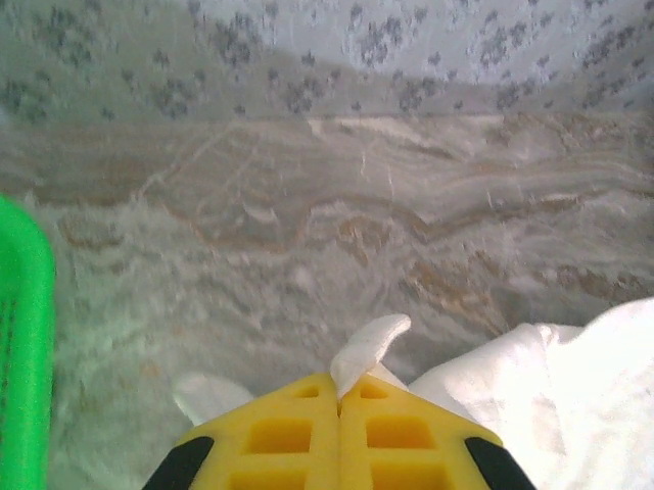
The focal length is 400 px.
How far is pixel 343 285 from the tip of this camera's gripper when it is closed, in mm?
263

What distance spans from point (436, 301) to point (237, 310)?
178 millimetres

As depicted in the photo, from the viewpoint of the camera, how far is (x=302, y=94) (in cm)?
37.4

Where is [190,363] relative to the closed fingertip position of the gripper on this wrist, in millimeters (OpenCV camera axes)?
(-112, 57, 219)

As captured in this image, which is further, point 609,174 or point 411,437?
point 609,174

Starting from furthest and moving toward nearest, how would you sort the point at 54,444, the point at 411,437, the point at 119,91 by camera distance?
1. the point at 119,91
2. the point at 54,444
3. the point at 411,437

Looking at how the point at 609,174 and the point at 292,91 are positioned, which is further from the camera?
the point at 609,174

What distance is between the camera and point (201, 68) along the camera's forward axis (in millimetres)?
324

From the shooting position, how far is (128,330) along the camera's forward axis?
31.1 centimetres

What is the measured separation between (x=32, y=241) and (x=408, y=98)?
13.37 inches

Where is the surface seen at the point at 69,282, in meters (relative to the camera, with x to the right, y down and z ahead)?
(-0.208, 0.029, 0.315)

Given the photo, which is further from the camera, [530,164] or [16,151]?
[530,164]

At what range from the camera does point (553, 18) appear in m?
0.336

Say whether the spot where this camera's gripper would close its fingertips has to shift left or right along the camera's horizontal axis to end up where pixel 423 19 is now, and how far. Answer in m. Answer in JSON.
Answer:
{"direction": "right", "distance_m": 0.071}

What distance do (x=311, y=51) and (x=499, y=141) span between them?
23.9cm

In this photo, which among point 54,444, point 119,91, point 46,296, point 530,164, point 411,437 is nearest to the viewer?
point 411,437

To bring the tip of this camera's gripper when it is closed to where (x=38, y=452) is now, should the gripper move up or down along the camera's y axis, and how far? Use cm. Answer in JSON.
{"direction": "down", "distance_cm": 6.9}

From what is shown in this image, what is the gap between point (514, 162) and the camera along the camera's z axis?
0.439m

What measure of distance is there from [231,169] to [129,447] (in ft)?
0.785

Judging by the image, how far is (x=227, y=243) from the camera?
0.349 metres

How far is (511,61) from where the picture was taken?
0.378 m

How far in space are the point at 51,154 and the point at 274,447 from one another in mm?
379

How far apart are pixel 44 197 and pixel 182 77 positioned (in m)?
0.154

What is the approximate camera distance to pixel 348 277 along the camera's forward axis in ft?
1.179

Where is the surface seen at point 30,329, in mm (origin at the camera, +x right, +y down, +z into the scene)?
(-162, 45, 212)

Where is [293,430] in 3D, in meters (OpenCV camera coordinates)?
(-0.007, 0.033, 0.072)

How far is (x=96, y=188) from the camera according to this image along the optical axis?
1.130 ft
